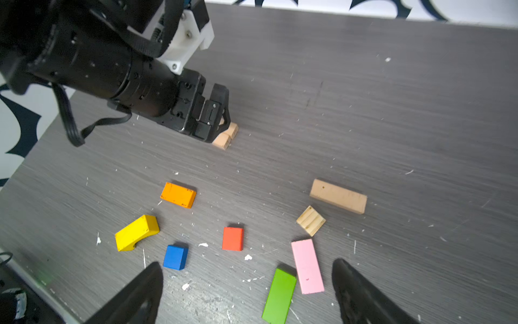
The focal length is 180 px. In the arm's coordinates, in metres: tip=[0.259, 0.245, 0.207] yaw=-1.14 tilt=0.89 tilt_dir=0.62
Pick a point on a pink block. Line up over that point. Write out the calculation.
Pink block: pixel (308, 270)
Where the gripper would land: (276, 252)
Offset right in the picture: about 0.042 m
Offset up in the picture: about -0.021 m
Picture right, in the arm's axes = (cos(yaw), sin(yaw)) = (cos(-1.14), sin(-1.14)) = (0.418, -0.909)
Picture up, in the arm's axes = (-sin(yaw), cos(yaw)) = (0.909, 0.418)
Move = offset right * picture right + offset up * picture up = 0.042 * (0.418, -0.909) + (-0.021) * (0.909, 0.418) = (-0.002, -0.047) m
Goal = tip + move = (0.259, 0.245) + (-0.002, -0.047) = (0.257, 0.198) m
Distance to move = sqrt((-0.002)^2 + (-0.047)^2) = 0.047 m
Lined up before the move (within 0.02 m)? 0.047 >= 0.02, so no
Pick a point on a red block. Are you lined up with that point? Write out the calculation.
Red block: pixel (232, 234)
Where the gripper would land: (276, 252)
Offset right in the picture: about -0.063 m
Offset up in the picture: about 0.023 m
Picture right, in the arm's axes = (cos(yaw), sin(yaw)) = (cos(-1.14), sin(-1.14)) = (0.418, -0.909)
Picture up, in the arm's axes = (-sin(yaw), cos(yaw)) = (0.909, 0.418)
Move = offset right * picture right + offset up * picture up = -0.063 * (0.418, -0.909) + 0.023 * (0.909, 0.418) = (-0.005, 0.067) m
Goal = tip + move = (0.259, 0.245) + (-0.005, 0.067) = (0.254, 0.312) m
Distance to move = sqrt((-0.005)^2 + 0.067^2) = 0.067 m
Lined up (within 0.02 m)? 0.067 >= 0.02, so no
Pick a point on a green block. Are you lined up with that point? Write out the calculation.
Green block: pixel (283, 284)
Where the gripper would land: (276, 252)
Offset right in the picture: about 0.008 m
Offset up in the picture: about -0.036 m
Picture right, in the arm's axes = (cos(yaw), sin(yaw)) = (cos(-1.14), sin(-1.14)) = (0.418, -0.909)
Picture up, in the arm's axes = (-sin(yaw), cos(yaw)) = (0.909, 0.418)
Move = offset right * picture right + offset up * picture up = 0.008 * (0.418, -0.909) + (-0.036) * (0.909, 0.418) = (-0.029, -0.022) m
Goal = tip + move = (0.259, 0.245) + (-0.029, -0.022) = (0.230, 0.223) m
Distance to move = sqrt((-0.029)^2 + (-0.022)^2) = 0.036 m
Lined up (within 0.02 m)? 0.036 >= 0.02, so no
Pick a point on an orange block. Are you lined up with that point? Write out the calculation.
Orange block: pixel (177, 195)
Where the gripper would land: (276, 252)
Offset right in the picture: about -0.163 m
Offset up in the picture: about 0.085 m
Picture right, in the arm's axes = (cos(yaw), sin(yaw)) = (cos(-1.14), sin(-1.14)) = (0.418, -0.909)
Picture up, in the arm's axes = (-sin(yaw), cos(yaw)) = (0.909, 0.418)
Move = offset right * picture right + offset up * picture up = -0.163 * (0.418, -0.909) + 0.085 * (0.909, 0.418) = (0.009, 0.184) m
Goal = tip + move = (0.259, 0.245) + (0.009, 0.184) = (0.268, 0.429) m
Distance to move = sqrt(0.009^2 + 0.184^2) = 0.184 m
Lined up (within 0.02 m)? 0.184 >= 0.02, so no
